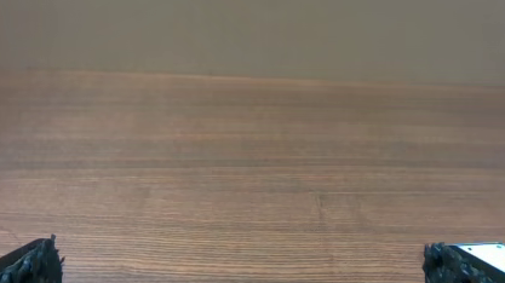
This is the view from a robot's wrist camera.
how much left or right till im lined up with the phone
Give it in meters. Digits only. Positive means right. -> 0.201
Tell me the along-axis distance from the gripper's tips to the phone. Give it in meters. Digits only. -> 0.171
